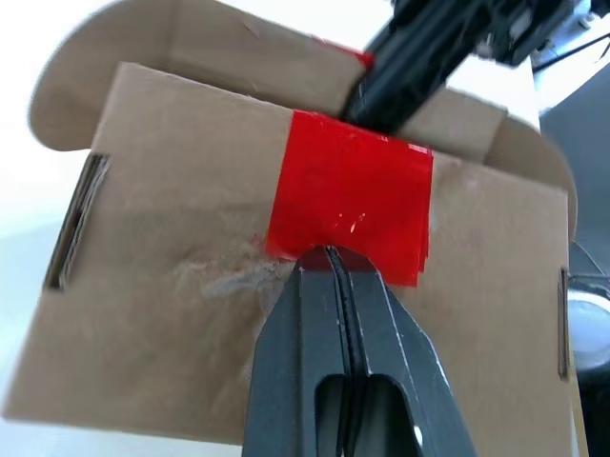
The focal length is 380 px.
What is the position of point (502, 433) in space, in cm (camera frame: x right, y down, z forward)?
(5.7, 5.9, 10.7)

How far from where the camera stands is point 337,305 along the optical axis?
7.1 cm

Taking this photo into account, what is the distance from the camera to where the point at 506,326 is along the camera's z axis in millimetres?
115

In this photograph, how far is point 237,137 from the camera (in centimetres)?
10.8

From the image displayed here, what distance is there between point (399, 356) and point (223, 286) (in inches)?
2.06

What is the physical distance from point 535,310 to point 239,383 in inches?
3.71

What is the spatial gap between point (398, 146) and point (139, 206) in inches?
3.08

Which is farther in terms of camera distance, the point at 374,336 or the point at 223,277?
the point at 223,277

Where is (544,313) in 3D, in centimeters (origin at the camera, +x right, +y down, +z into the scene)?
(7.7, 2.7, 12.0)

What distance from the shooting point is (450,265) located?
114 millimetres

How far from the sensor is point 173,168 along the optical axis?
10.2 cm

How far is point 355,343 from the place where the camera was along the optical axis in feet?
0.211

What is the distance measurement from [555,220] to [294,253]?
0.094m

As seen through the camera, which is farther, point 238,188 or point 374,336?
point 238,188

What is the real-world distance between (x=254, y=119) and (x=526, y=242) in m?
0.096

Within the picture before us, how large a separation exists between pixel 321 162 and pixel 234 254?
0.123 feet

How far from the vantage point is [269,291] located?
0.330 feet

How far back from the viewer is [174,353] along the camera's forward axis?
9.1 centimetres

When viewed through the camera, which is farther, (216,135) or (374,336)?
(216,135)

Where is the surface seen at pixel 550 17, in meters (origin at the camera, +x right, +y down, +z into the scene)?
(0.073, -0.064, 0.111)

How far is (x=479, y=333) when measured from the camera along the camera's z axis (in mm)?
112
